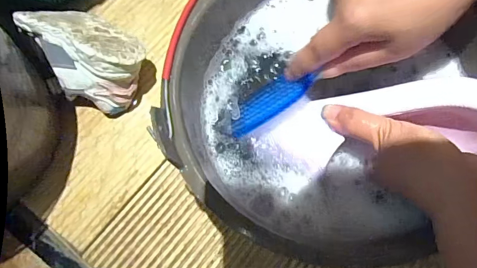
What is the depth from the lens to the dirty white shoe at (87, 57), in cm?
42.7
